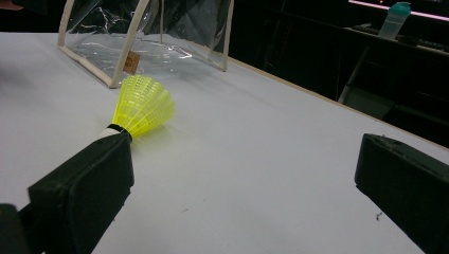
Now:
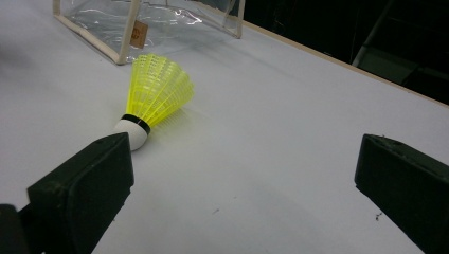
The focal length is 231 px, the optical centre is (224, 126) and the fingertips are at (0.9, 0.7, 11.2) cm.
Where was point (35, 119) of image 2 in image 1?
[27, 128]
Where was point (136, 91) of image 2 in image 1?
[122, 105]
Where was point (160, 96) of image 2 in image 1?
[143, 110]
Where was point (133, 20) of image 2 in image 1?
[128, 50]
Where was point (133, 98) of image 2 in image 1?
[119, 111]
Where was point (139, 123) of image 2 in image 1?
[122, 131]
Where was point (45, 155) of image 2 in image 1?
[32, 158]
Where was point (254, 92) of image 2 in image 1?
[233, 115]
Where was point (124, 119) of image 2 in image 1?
[109, 127]
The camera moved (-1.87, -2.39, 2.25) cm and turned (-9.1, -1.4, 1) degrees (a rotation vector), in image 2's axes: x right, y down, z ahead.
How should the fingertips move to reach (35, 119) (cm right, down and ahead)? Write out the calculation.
Same point in image 1: (27, 128)
Lens distortion: small
Without the rotation = (27, 128) rotated by (9.1, 1.4, -1) degrees = (34, 95)
Parallax in y = 95 − 119 = -24 px
Pixels from centre = 95 − 126 = -31 px
Depth = (focal length × move down − pixels from centre × move ahead) / parallax = (231 × (-2.39) − (-31) × 2.25) / (-24) = (-552.09 − (-69.75)) / (-24) = -482.34 / (-24) = 20.1 cm
Right of the camera ≈ -16.6 cm
Down from the camera ≈ -0.7 cm
Offset = (right, down, depth) − fingertips = (-16.6, -0.7, 20.1) − (0.9, 0.7, 11.2) = (-17.5, -1.4, 8.9) cm
Would the fingertips close on that exact spot? no
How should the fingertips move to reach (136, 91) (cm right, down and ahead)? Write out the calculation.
Same point in image 1: (122, 105)
Lens distortion: small
Without the rotation = (122, 105) rotated by (9.1, 1.4, -1) degrees = (125, 69)
Parallax in y = 69 − 91 = -22 px
Pixels from centre = 69 − 126 = -57 px
Depth = (focal length × move down − pixels from centre × move ahead) / parallax = (231 × (-2.39) − (-57) × 2.25) / (-22) = (-552.09 − (-128.25)) / (-22) = -423.84 / (-22) = 19.3 cm
Right of the camera = (x − centre x) × depth / focal length = (136 − 224) × 19.3 / 231 = -7.4 cm
Down from the camera = (y − centre y) × depth / focal length = (91 − 126) × 19.3 / 231 = -2.9 cm
Offset = (right, down, depth) − fingertips = (-7.4, -2.9, 19.3) − (0.9, 0.7, 11.2) = (-8.3, -3.6, 8.1) cm
Would the fingertips close on that exact spot? no
